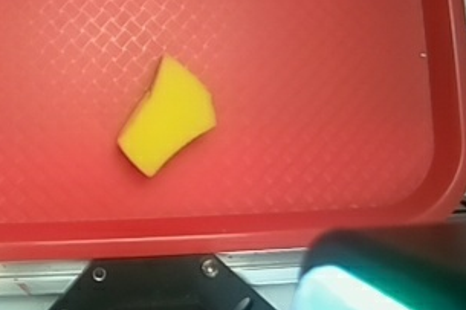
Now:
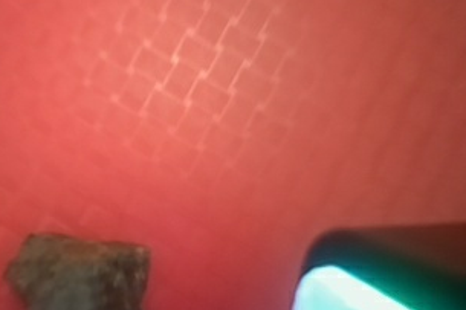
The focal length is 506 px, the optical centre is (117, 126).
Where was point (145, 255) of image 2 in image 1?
out of view
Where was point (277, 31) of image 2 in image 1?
[12, 12]
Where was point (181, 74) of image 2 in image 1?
out of view
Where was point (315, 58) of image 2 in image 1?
[26, 28]
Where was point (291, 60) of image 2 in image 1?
[15, 26]
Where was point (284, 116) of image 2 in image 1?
[5, 50]
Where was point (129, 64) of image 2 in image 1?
out of view
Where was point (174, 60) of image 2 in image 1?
out of view
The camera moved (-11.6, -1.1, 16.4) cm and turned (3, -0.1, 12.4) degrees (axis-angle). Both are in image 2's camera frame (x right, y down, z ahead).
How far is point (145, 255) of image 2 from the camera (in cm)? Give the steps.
In image 1: out of view, so can't triangulate
Depth by eye ~ 11.9 cm
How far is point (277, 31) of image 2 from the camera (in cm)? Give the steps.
In image 1: (12, 12)
Lens distortion: small
Corrected for the turn = (12, 12) rotated by (-3, 0.1, -12.4) degrees = (-5, 64)
Parallax in x = -5 - 277 = -282 px
Pixels from centre = -5 - 117 = -122 px
Depth = (focal length * move right - pixels from centre * move ahead) / parallax = (506 * (-11.6) - (-122) * 16.4) / (-282) = (-5869.6 - (-2000.8)) / (-282) = -3868.8 / (-282) = 13.7 cm
